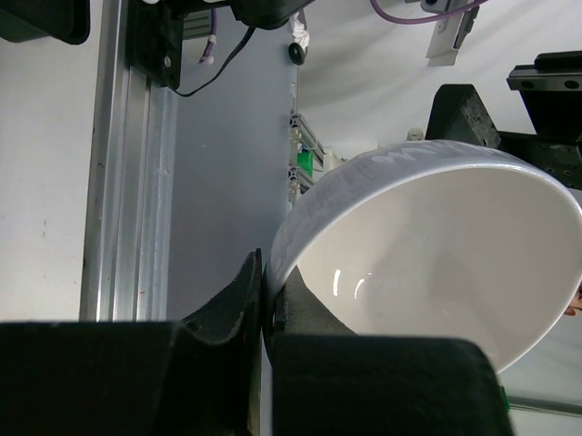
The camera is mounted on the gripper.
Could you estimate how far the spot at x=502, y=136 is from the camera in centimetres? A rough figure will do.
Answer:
22 centimetres.
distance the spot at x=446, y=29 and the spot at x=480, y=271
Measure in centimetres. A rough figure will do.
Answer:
62 centimetres.
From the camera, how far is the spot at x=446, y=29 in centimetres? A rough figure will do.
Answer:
63 centimetres.
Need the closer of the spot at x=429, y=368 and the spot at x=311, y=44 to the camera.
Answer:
The spot at x=429, y=368.
